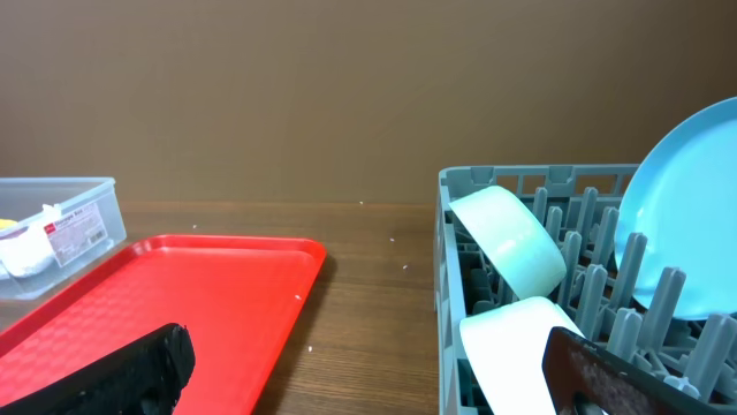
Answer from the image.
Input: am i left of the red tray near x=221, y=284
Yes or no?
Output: No
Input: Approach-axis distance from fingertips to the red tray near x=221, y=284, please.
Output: About 30.2cm
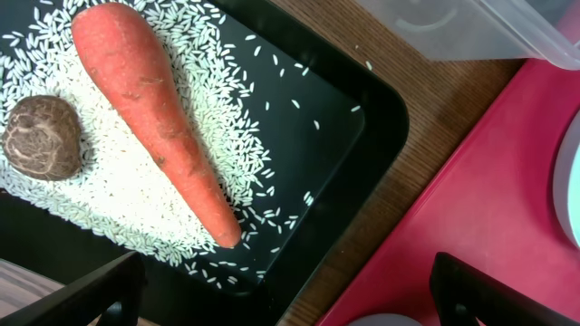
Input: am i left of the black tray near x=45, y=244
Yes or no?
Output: No
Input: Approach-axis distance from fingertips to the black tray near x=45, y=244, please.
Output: About 6.4cm
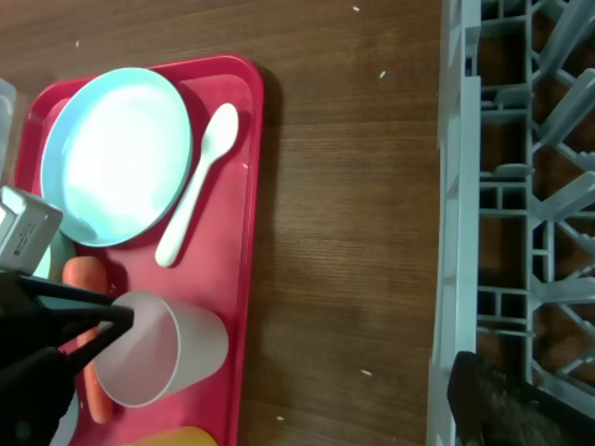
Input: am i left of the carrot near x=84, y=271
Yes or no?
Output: No
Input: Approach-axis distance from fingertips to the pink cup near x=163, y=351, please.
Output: About 15.8cm
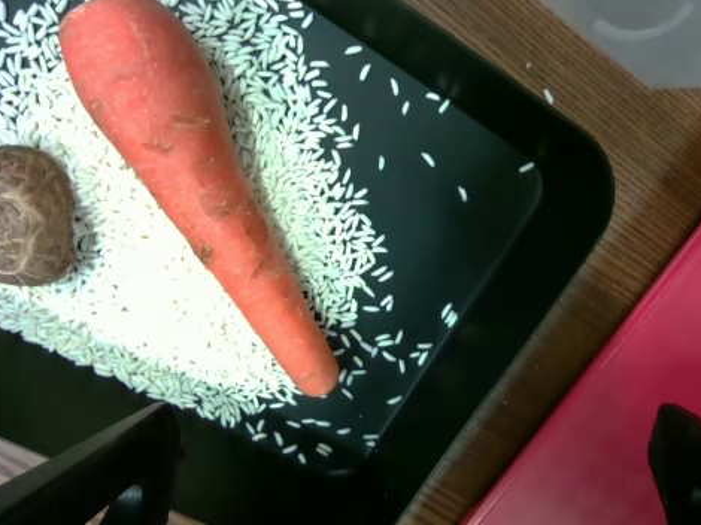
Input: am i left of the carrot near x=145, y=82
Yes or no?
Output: No
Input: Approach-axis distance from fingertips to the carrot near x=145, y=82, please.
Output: About 7.4cm
